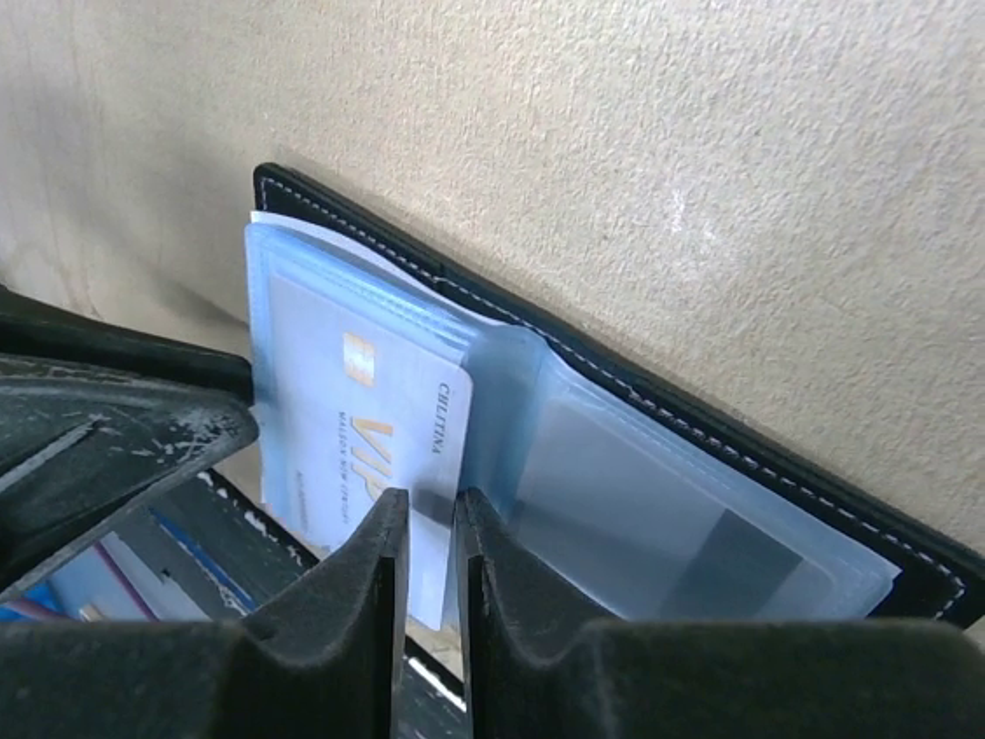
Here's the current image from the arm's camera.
Laterally, the card holder seen at (933, 575) lies away from the gripper tips by 7.2 cm right.
The side-to-side move that centers the gripper on the white VIP credit card is 1.4 cm left.
Measured along the approach axis, the fingertips are short of the white VIP credit card by 1.6 cm.
